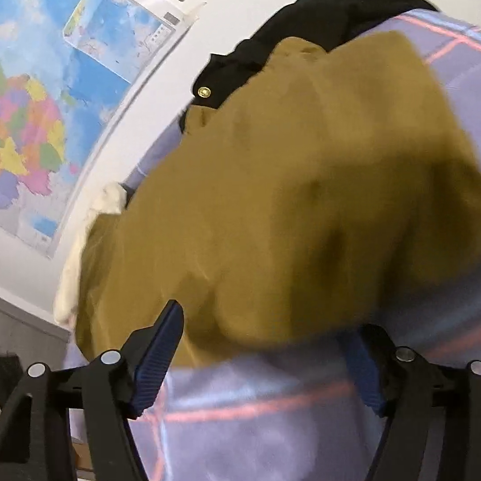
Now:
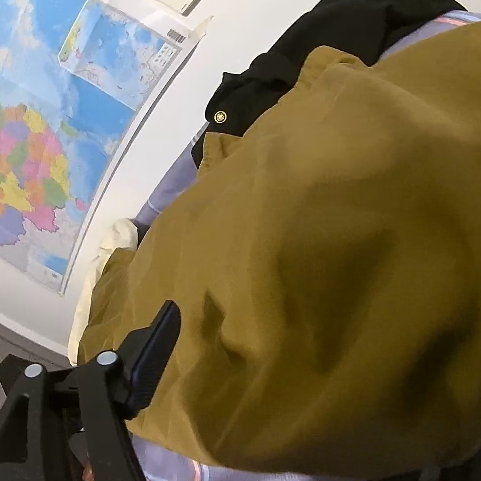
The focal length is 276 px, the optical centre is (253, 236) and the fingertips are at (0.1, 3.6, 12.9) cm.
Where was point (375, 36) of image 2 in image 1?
[337, 29]
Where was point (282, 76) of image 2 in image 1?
[257, 60]
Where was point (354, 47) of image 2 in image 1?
[319, 37]
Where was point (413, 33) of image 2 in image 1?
[373, 28]
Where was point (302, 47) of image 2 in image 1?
[276, 37]
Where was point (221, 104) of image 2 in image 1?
[206, 81]
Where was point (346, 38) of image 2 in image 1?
[313, 29]
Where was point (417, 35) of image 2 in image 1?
[369, 32]
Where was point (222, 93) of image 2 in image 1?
[207, 72]
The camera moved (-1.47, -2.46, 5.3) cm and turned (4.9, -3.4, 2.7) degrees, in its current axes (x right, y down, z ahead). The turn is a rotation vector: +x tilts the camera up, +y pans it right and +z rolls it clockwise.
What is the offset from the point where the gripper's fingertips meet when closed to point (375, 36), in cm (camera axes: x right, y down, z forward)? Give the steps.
Match in image 1: (337, 29)
Lens distortion: too large to triangulate
Estimated depth: about 18.3 cm
Right of the camera: about 11.1 cm
Down from the camera: about -18.2 cm
Offset = (right, down, depth) - fingertips = (11.1, -18.2, 18.3) - (0.1, 3.6, 12.9) = (11.0, -21.8, 5.4) cm
Is that point where the fingertips would close? no
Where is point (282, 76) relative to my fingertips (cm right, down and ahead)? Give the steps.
Match in image 1: (257, 60)
Lens distortion: too large to triangulate
Estimated depth: about 24.8 cm
Right of the camera: about 3.0 cm
Down from the camera: about -16.4 cm
Offset = (right, down, depth) - fingertips = (3.0, -16.4, 24.8) - (0.1, 3.6, 12.9) = (2.9, -20.0, 11.9) cm
Is that point where the fingertips would close? no
